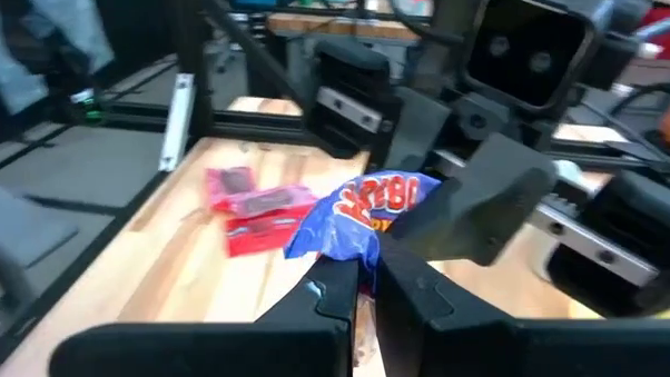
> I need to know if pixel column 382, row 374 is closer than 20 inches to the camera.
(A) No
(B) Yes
(B) Yes
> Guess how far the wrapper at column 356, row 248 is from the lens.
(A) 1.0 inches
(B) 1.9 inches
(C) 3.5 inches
(C) 3.5 inches
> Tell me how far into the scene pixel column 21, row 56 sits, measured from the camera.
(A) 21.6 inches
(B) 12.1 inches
(A) 21.6 inches
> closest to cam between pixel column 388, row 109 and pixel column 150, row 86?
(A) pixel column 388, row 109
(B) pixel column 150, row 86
(A) pixel column 388, row 109
